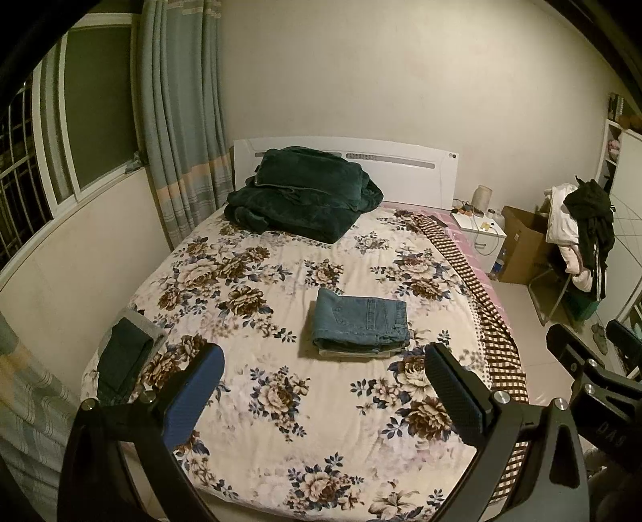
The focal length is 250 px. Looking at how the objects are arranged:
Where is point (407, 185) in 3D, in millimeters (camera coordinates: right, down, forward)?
(659, -685, 1769)

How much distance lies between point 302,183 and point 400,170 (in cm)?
80.9

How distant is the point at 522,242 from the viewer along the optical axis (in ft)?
5.077

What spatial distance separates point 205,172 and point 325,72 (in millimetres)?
1179

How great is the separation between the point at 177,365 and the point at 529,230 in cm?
241.3

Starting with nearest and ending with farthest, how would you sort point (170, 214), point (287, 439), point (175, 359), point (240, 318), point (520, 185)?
point (287, 439)
point (175, 359)
point (240, 318)
point (170, 214)
point (520, 185)

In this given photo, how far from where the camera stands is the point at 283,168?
1.438m

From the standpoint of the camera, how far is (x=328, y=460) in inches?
20.97

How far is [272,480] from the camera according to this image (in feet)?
1.571

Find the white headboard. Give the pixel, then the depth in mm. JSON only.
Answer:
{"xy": [401, 176], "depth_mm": 1738}

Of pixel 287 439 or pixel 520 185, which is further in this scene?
pixel 520 185

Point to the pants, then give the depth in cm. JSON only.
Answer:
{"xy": [360, 321], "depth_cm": 79.1}

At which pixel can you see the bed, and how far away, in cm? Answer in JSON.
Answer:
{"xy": [281, 422], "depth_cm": 61.3}

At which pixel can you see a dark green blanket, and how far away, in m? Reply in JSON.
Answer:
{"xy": [301, 196], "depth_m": 1.365}

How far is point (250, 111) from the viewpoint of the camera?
1603mm

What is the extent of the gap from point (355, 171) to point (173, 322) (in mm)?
1434

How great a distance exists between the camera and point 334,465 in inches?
20.51

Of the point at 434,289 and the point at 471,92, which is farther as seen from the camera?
the point at 471,92

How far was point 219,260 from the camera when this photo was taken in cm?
116.9

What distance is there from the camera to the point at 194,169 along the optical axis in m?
1.469

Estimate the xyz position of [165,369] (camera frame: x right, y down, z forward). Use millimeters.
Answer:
(-565, 345, 696)

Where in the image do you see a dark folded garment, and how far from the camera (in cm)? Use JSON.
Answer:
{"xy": [122, 359], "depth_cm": 61.6}
